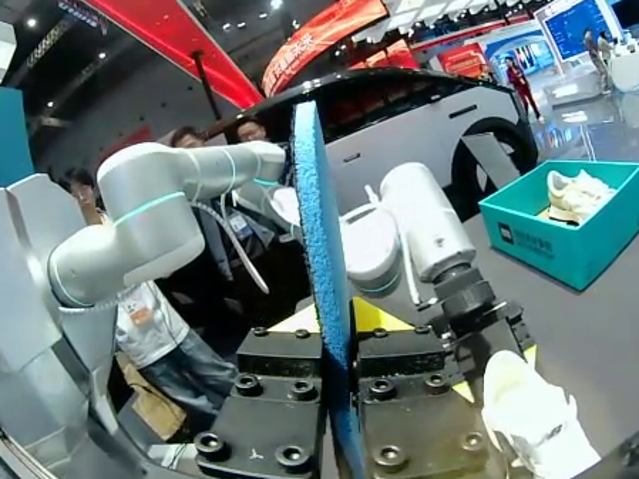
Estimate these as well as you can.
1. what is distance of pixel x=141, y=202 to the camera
345 mm
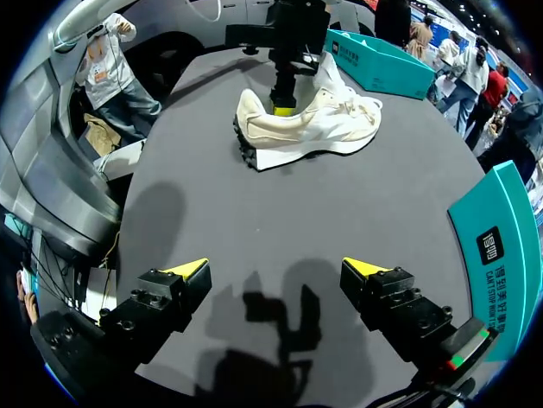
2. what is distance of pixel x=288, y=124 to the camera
226 mm
